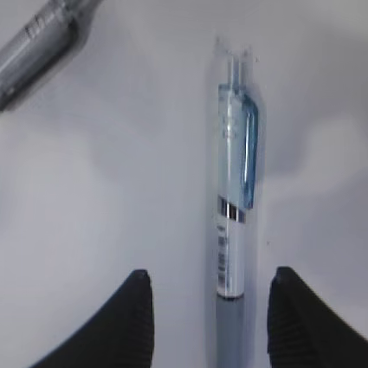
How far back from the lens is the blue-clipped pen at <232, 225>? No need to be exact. ~17 centimetres
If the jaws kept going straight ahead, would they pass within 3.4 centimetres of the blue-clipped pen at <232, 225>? yes
